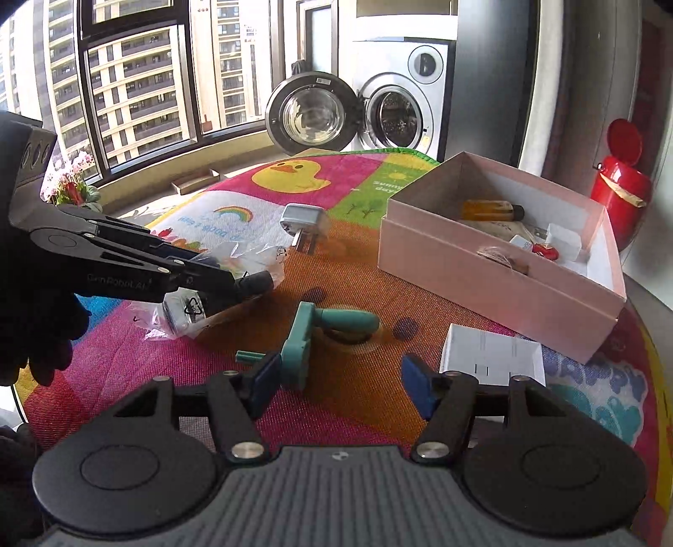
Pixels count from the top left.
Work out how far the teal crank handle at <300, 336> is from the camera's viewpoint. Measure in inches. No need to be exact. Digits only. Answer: 7
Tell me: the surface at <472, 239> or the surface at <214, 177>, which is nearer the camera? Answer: surface at <472, 239>
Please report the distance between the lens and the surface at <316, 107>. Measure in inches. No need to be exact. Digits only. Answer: 60
